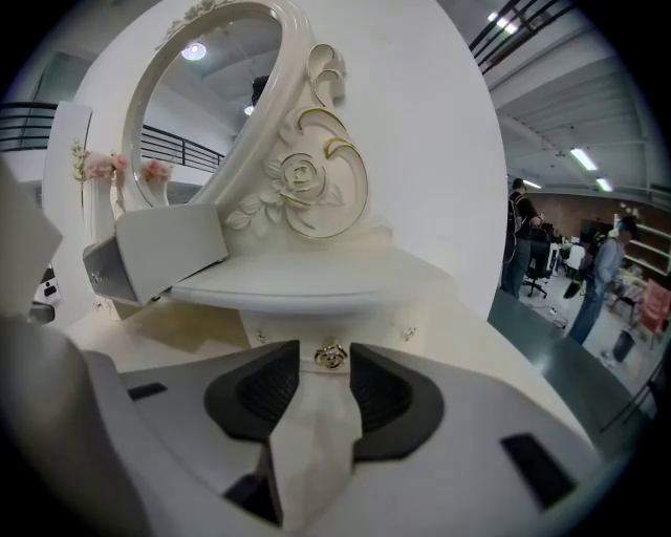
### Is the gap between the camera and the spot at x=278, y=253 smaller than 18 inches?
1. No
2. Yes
2. Yes

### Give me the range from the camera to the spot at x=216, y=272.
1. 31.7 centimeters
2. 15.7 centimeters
2. 15.7 centimeters

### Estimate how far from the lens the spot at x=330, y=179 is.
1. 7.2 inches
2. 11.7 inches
1. 7.2 inches

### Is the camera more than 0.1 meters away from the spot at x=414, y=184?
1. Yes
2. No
1. Yes

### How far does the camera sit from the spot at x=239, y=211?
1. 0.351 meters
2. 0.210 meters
2. 0.210 meters

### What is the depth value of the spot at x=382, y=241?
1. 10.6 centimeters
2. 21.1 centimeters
2. 21.1 centimeters

